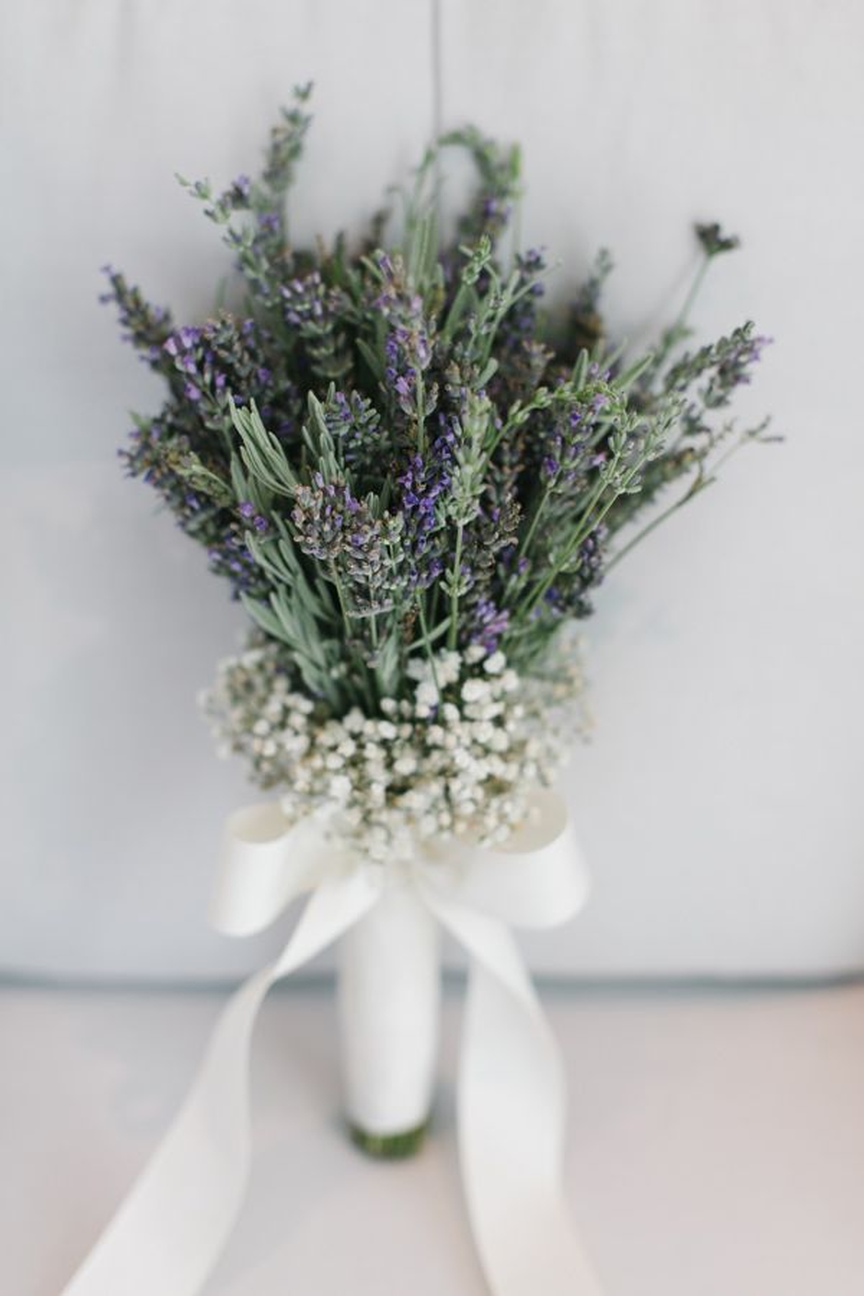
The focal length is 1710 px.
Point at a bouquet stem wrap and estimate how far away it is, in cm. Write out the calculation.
Location: (390, 1020)
Edges: (385, 1152), (396, 873)
Size in the image = sqrt((396 - 385)^2 + (1152 - 873)^2) = 279 px
True size ≈ 10.4 cm
Distance = focal length * true size / size in the image = 1710 * 10.4 / 279 = 63.7 cm
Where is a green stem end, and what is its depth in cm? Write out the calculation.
Location: (389, 1142)
Edges: (353, 1142), (422, 1141)
Size in the image = sqrt((422 - 353)^2 + (1142 - 1141)^2) = 69 px
True size ≈ 2.6 cm
Distance = focal length * true size / size in the image = 1710 * 2.6 / 69 = 64.4 cm
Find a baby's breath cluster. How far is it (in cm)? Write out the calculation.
Location: (402, 748)
Edges: (221, 742), (563, 753)
Size in the image = sqrt((563 - 221)^2 + (753 - 742)^2) = 342 px
True size ≈ 11.6 cm
Distance = focal length * true size / size in the image = 1710 * 11.6 / 342 = 58.0 cm
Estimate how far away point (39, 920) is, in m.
0.71
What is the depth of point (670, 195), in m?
0.60
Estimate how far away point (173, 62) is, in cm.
58.6
